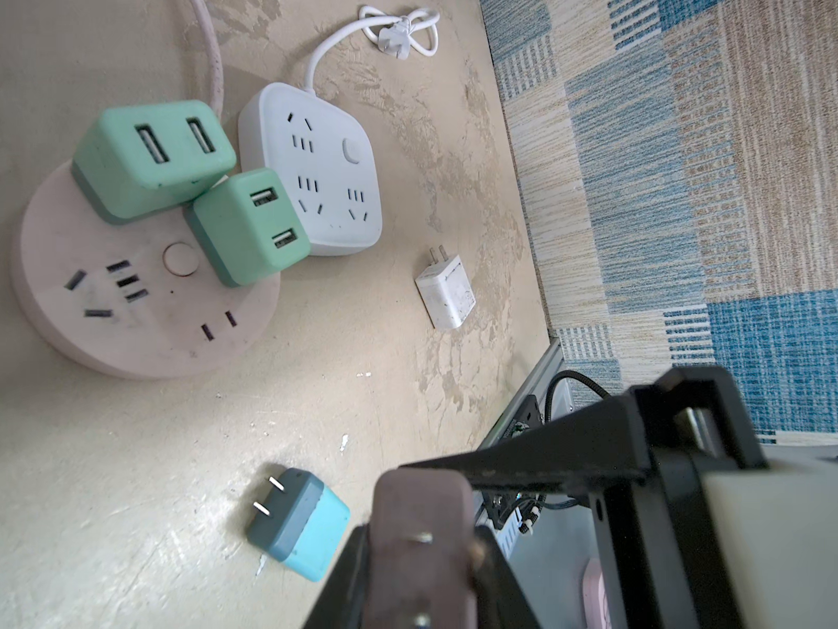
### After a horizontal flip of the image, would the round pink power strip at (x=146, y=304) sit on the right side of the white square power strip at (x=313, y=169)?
Yes

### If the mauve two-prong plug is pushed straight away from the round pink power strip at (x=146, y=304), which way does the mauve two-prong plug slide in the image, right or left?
Right

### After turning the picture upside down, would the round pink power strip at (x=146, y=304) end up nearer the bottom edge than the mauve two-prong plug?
Yes

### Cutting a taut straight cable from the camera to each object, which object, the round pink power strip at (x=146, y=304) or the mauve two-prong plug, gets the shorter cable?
The mauve two-prong plug

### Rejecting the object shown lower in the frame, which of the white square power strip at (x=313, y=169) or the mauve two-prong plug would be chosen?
The white square power strip

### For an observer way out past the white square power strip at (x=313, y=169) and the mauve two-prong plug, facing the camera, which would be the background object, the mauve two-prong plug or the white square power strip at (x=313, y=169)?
The mauve two-prong plug

